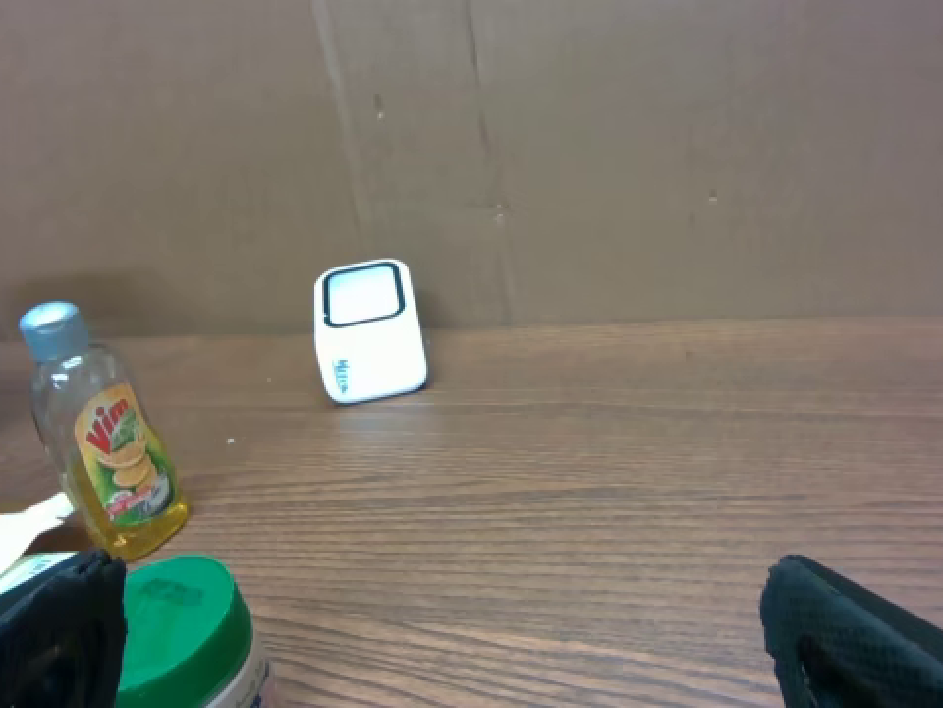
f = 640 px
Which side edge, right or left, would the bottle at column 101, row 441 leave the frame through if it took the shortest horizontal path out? left
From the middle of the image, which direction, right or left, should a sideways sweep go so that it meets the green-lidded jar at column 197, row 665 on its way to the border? left
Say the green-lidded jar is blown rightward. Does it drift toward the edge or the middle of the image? the middle
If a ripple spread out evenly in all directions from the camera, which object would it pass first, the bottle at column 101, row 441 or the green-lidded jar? the green-lidded jar
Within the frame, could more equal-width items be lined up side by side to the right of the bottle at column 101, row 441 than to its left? yes
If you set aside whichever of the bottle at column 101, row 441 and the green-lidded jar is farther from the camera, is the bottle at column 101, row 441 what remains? no
